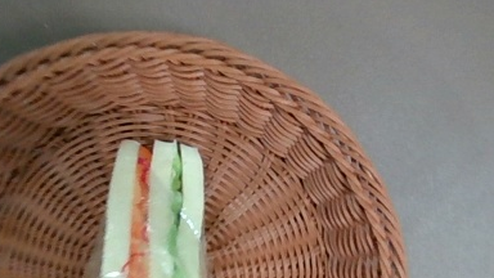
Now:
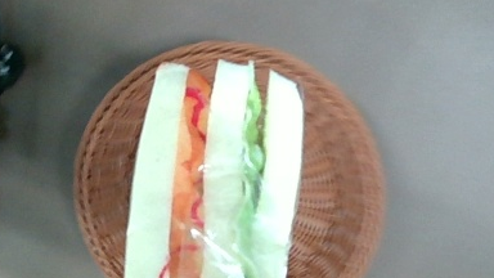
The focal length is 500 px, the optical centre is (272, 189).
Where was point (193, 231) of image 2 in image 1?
moved
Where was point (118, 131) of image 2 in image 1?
[11, 125]
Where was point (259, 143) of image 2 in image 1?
moved
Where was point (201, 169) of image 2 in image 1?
moved
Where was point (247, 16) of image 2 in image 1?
[278, 32]
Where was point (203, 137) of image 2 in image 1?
moved
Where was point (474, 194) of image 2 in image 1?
out of view
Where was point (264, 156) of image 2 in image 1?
moved
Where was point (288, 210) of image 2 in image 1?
moved
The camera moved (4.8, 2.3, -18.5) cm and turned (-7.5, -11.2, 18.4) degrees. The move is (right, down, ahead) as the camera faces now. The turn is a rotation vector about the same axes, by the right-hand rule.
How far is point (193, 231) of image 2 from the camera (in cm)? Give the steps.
Match in image 1: it moved, so can't triangulate
Depth by eye ≈ 12.1 cm
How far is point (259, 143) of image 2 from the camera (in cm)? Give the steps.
Match in image 1: it moved, so can't triangulate
Depth by eye ≈ 13.0 cm
